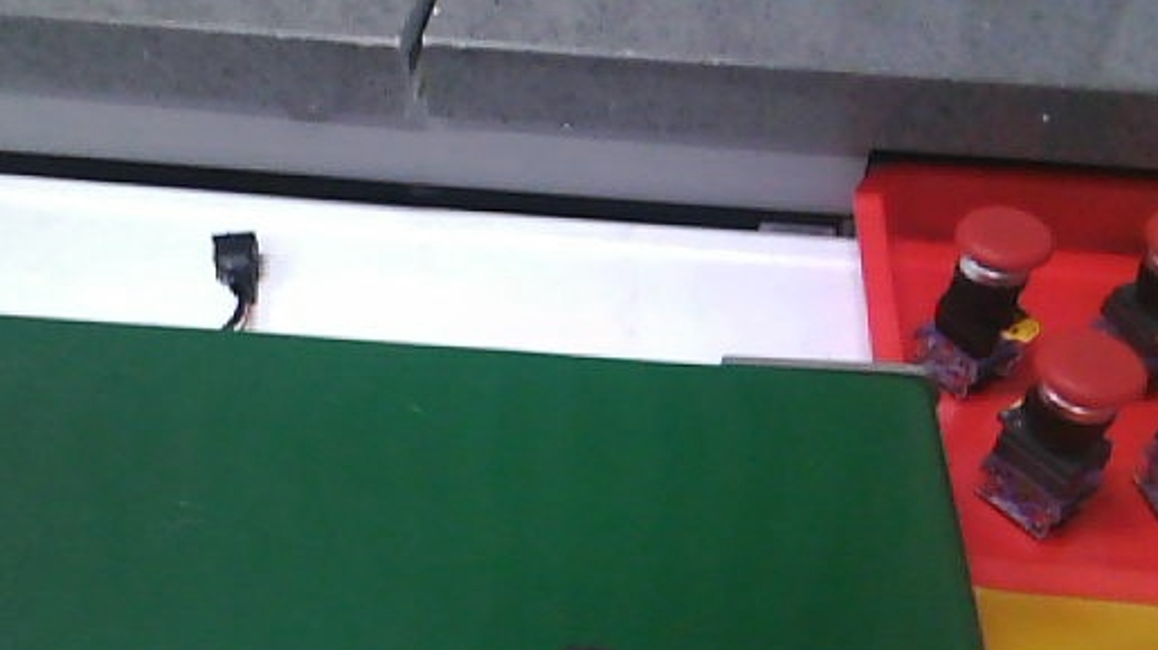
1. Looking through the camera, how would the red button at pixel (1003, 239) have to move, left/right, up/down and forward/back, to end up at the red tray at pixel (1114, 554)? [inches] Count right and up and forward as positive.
(1.5, -4.8, -0.4)
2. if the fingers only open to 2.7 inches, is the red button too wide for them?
No
